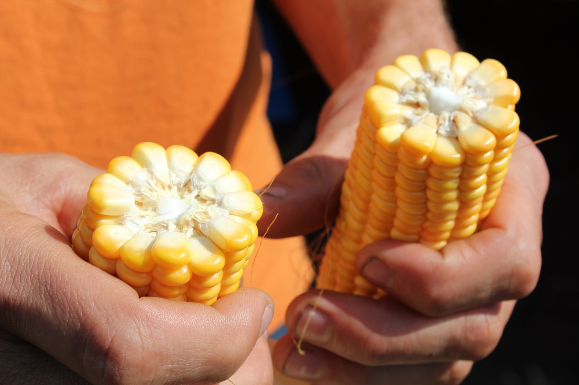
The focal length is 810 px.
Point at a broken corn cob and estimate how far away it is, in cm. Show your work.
Location: (422, 158)
Endpoints: (336, 289), (488, 59)
Span in pixels = √((488 - 336)² + (289 - 59)²) = 276 px
Physical span ≈ 8.5 cm
Depth = focal length · physical span / span in pixels = 810 · 8.5 / 276 = 24.9 cm
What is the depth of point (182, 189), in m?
0.224
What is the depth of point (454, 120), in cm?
24.3
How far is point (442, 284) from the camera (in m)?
0.251
